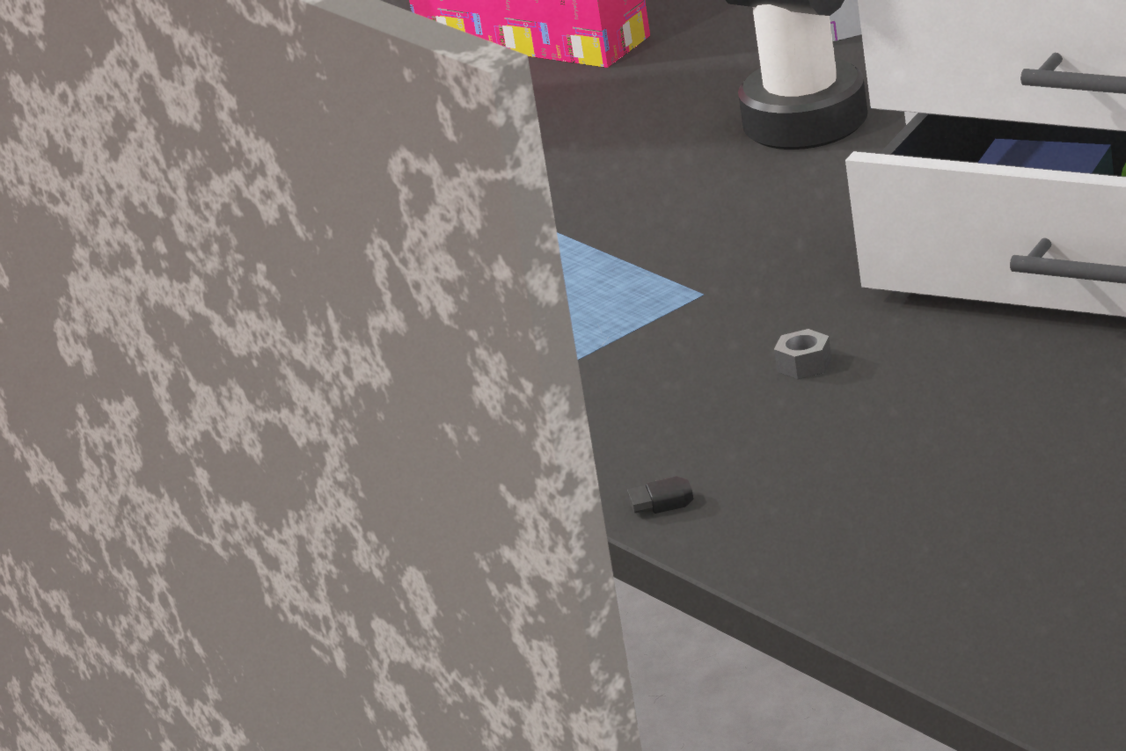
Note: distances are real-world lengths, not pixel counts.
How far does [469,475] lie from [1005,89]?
0.920 metres

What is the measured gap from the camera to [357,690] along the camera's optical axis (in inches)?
81.69

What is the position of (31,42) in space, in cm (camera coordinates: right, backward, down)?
(-25.9, -206.7, -16.2)

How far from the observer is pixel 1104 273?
104.86 inches

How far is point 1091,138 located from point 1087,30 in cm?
21.0

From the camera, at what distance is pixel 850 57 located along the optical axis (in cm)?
316.1

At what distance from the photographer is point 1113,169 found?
2.881 m

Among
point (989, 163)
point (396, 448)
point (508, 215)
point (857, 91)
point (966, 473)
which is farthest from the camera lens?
point (857, 91)

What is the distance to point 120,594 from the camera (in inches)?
88.60

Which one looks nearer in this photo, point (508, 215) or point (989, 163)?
point (508, 215)

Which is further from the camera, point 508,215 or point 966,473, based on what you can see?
point 966,473

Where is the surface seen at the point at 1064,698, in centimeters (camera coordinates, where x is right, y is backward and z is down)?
(28.0, -236.2, 18.0)

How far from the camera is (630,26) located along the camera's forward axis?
126.94 inches

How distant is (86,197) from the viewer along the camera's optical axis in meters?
2.089

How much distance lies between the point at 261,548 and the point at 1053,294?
2.631ft

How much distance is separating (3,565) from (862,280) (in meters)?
0.695

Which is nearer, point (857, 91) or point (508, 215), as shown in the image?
point (508, 215)

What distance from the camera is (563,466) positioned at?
72.32 inches

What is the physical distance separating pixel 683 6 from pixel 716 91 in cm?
16.8

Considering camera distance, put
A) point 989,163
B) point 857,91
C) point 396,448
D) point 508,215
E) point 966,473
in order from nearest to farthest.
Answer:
point 508,215, point 396,448, point 966,473, point 989,163, point 857,91

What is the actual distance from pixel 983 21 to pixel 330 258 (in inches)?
35.18

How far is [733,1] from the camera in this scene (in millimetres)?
3020

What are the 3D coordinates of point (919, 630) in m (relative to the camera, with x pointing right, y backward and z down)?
(0.206, -2.446, 0.147)
